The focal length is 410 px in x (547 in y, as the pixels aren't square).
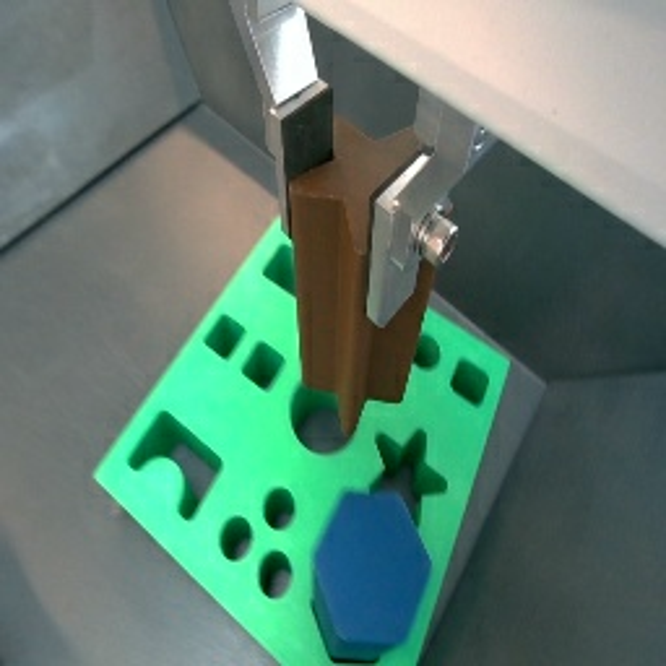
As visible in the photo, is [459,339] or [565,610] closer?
[565,610]

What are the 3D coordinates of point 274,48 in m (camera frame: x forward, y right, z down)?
(0.121, -0.015, -0.064)

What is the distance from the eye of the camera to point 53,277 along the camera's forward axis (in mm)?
419

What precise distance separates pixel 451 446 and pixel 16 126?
50.3 cm

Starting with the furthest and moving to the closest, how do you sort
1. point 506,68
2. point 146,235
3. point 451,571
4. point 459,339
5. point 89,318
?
point 146,235
point 89,318
point 459,339
point 451,571
point 506,68

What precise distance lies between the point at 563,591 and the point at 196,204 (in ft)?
1.430

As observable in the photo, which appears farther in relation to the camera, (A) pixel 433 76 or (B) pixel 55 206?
(B) pixel 55 206

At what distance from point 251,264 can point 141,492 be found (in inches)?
6.63

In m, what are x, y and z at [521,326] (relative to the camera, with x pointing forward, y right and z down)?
(0.375, 0.182, -0.004)

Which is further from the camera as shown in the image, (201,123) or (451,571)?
(201,123)

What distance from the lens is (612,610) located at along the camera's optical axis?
232 mm

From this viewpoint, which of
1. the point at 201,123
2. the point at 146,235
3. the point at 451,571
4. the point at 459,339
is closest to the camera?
the point at 451,571

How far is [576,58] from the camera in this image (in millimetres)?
58

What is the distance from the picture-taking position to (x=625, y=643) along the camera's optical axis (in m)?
0.218

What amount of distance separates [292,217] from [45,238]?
42.2 cm

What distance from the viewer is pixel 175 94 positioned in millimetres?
524

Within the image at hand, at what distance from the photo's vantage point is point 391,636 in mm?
159

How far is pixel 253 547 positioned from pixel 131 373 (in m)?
0.188

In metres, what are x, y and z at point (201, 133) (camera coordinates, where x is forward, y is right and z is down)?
(0.520, -0.159, -0.192)

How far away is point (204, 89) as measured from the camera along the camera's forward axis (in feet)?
1.741

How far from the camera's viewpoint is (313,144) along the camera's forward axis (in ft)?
0.457

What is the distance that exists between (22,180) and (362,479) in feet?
1.431

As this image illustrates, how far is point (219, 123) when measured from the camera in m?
0.530
